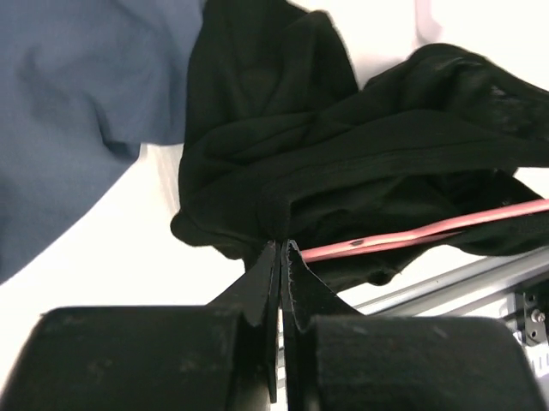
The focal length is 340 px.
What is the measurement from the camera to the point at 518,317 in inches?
13.64

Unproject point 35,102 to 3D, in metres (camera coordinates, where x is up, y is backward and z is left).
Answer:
(0.052, -0.165, 0.121)

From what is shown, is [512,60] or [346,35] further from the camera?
[512,60]

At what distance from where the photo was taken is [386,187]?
185 mm

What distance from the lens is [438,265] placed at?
308 millimetres

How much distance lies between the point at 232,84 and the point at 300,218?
0.277 ft

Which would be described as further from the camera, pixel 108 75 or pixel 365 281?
pixel 365 281

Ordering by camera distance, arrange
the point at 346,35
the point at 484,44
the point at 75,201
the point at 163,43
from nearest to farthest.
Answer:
1. the point at 163,43
2. the point at 75,201
3. the point at 346,35
4. the point at 484,44

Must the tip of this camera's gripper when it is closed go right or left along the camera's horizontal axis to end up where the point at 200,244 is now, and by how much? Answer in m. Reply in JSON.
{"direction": "left", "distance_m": 0.046}

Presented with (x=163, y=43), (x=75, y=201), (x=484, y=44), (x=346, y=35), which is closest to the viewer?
(x=163, y=43)

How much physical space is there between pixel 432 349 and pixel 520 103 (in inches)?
8.47

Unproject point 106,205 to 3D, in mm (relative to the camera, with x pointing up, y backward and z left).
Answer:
(1, -214, 111)

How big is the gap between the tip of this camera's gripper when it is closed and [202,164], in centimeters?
7.0

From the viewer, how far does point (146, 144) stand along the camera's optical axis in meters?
0.215

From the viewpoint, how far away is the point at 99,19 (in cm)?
16.9

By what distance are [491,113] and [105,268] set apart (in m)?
0.258

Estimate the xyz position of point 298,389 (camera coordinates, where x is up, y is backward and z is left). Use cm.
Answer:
(-3.3, -6.0, -0.3)

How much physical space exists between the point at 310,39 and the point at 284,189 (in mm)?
97

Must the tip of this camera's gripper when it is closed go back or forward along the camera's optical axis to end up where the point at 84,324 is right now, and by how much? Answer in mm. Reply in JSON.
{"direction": "back", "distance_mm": 116}

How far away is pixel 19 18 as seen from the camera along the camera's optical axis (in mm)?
159

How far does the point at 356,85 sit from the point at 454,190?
0.348ft

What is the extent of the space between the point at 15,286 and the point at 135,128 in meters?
0.123

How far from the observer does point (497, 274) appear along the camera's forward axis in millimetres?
335

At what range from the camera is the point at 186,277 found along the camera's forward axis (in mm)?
237

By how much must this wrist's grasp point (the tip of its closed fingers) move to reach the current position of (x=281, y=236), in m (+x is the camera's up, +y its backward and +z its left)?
(0.005, -0.007, 0.000)

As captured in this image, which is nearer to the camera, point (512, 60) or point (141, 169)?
point (141, 169)

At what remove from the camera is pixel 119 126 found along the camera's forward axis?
19.7 centimetres
